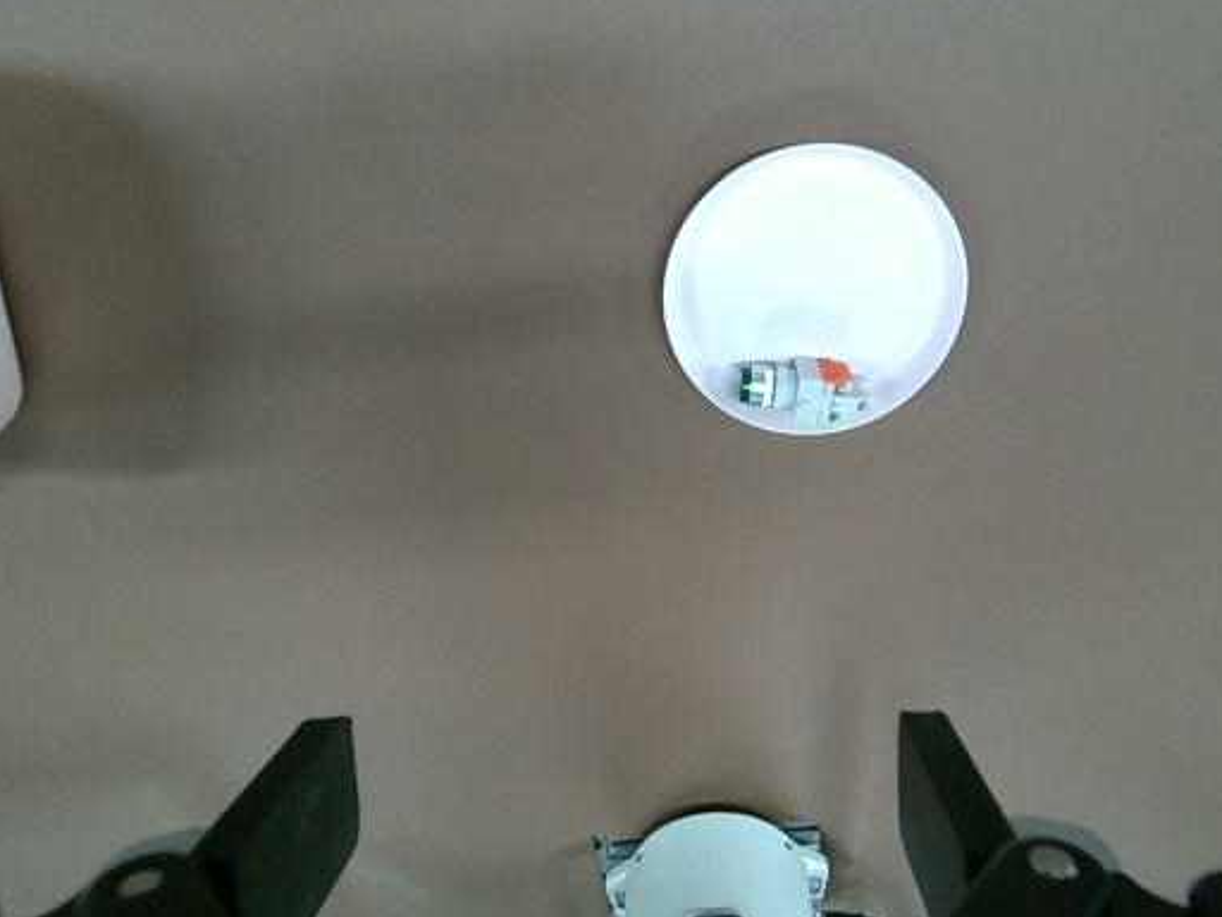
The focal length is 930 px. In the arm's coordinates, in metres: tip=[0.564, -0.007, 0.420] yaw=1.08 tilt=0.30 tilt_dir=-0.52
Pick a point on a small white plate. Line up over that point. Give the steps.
Small white plate: at (822, 249)
Going straight down, the gripper lands at: (668, 206)
Error right in the image ~ 0.093 m
Error up in the image ~ -0.026 m
Image right, in the arm's axes = (cos(yaw), sin(yaw)) = (cos(1.08), sin(1.08)) = (0.471, 0.882)
Image up, in the arm's axes = (-sin(yaw), cos(yaw)) = (-0.882, 0.471)
Move = error right * image right + error up * image up = 0.093 * (0.471, 0.882) + (-0.026) * (-0.882, 0.471) = (0.067, 0.070) m
Goal = tip + move = (0.564, -0.007) + (0.067, 0.070) = (0.631, 0.063) m
Distance to move = sqrt(0.067**2 + 0.070**2) = 0.097 m
Already lined up (within 0.02 m)? 0.097 >= 0.02, so no
